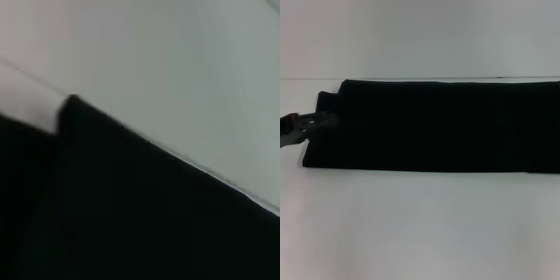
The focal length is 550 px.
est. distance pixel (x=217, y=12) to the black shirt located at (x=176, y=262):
492 mm.
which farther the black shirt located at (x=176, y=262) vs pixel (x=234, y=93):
Pixel (x=234, y=93).
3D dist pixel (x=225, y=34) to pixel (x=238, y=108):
161 mm.
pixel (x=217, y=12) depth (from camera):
775 mm.
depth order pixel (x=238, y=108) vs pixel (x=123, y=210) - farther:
Pixel (x=238, y=108).
